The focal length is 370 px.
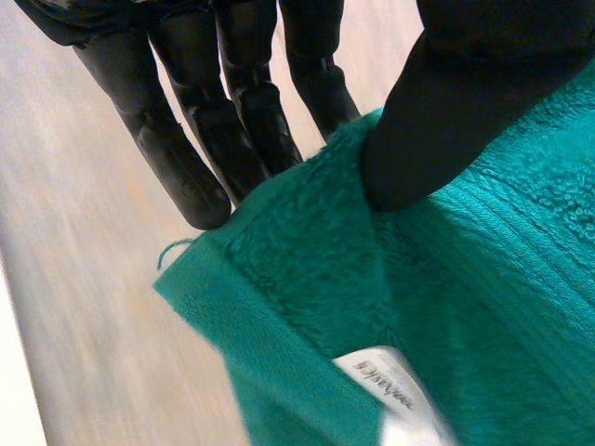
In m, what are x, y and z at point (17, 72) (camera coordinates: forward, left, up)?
(0.616, 0.478, 0.261)

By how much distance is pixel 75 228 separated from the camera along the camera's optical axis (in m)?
0.58

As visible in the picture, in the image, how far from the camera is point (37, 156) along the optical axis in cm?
59.5

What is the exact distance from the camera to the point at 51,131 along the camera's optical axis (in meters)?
0.60

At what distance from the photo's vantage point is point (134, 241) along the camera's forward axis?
1.943 ft

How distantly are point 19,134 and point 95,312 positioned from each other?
1.056ft

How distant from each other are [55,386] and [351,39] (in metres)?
0.75

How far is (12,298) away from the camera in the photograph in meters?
0.56

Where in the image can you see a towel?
(483,307)

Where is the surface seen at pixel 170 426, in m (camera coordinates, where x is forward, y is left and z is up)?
(0.556, 0.196, -0.309)

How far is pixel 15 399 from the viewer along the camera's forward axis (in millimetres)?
494

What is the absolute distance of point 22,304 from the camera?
1.830 ft

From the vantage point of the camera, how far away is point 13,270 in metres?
0.56

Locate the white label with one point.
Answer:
(390,395)

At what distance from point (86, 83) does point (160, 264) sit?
34.5cm

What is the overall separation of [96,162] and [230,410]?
0.46 m
